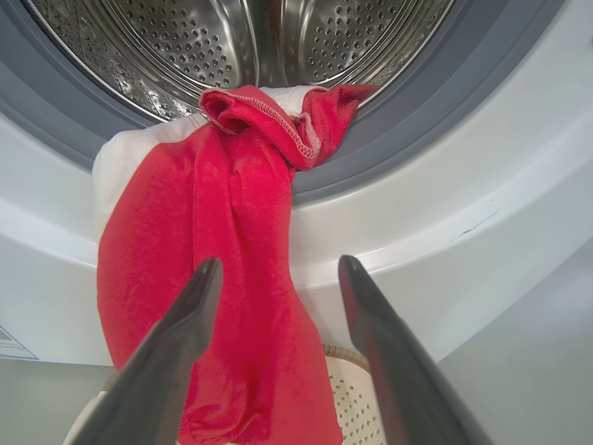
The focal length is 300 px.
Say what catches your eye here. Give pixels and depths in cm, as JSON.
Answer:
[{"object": "clothes", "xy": [218, 246], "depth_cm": 19.1}, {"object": "steel drum", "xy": [230, 42], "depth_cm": 46.5}]

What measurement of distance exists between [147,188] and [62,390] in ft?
1.210

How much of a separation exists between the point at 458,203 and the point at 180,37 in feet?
1.536

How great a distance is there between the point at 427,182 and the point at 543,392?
490 millimetres

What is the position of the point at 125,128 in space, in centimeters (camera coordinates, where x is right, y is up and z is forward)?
(-12.1, 6.7, 20.7)

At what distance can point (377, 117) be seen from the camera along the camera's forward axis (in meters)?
0.207

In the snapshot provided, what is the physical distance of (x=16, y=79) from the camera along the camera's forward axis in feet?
0.550

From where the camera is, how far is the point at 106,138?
189 millimetres

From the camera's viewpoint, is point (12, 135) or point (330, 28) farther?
point (330, 28)

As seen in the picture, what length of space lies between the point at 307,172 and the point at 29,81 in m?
0.185

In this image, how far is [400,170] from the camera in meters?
0.210

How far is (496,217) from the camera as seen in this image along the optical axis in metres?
0.224

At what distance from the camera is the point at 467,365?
47.2cm

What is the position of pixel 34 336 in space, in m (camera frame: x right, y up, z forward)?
(-0.313, -0.136, 0.325)

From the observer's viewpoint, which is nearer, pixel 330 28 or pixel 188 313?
pixel 188 313

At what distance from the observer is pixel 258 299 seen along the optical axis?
0.215m

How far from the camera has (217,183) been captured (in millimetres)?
184
